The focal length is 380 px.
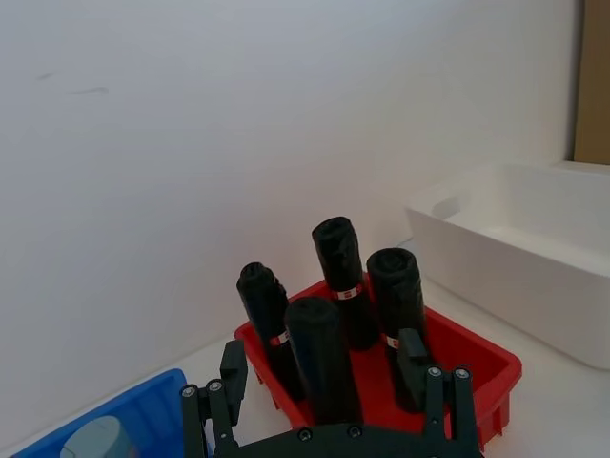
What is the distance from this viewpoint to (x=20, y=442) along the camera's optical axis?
17.34 inches

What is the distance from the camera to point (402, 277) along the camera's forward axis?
11.46 inches

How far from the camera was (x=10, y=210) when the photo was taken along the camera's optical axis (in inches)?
15.03

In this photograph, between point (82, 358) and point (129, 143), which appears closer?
point (129, 143)

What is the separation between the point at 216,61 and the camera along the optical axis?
0.441 m

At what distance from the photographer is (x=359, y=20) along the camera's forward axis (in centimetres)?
51.2

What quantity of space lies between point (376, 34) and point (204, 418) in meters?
0.532

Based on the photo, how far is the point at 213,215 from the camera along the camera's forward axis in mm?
485

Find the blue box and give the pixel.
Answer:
[143, 410]

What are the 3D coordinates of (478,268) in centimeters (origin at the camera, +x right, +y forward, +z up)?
(19.7, 42.9, -5.1)

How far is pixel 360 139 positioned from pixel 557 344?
0.354 m

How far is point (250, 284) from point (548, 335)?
12.01 inches

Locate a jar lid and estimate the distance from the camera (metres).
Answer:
[95, 441], 0.310 metres

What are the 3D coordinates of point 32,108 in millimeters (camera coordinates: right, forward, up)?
(-273, 371, 115)

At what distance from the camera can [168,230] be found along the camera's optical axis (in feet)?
1.517

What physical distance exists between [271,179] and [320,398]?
0.991 ft

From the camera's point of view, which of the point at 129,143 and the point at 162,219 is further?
the point at 162,219

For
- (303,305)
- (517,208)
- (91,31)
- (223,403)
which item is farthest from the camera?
(517,208)

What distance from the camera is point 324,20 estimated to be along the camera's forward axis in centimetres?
48.9
